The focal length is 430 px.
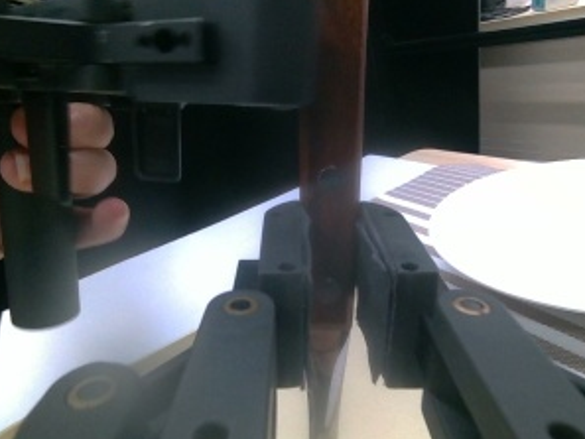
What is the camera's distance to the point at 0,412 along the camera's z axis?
29.5 centimetres

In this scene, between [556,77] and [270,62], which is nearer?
[270,62]

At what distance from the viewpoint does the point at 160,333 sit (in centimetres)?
33.9

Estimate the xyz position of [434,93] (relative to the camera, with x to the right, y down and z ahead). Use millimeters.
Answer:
(415, -369, 1245)

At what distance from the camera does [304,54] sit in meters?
0.08

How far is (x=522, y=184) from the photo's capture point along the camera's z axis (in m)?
0.37

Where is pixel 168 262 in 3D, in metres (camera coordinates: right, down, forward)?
(-0.132, 0.046, 0.458)

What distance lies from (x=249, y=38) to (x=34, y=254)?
147 mm

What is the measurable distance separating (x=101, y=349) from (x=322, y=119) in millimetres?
323

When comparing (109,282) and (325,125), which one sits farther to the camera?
(109,282)

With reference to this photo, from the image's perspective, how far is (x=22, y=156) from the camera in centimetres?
15.3

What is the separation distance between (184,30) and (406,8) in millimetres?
1396

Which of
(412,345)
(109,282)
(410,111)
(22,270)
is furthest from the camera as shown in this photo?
(410,111)

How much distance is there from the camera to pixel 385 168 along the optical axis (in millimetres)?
566

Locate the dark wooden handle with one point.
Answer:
[331,125]

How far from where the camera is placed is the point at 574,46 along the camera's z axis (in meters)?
1.29

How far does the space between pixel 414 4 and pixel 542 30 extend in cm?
37.6

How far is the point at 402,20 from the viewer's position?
4.280ft
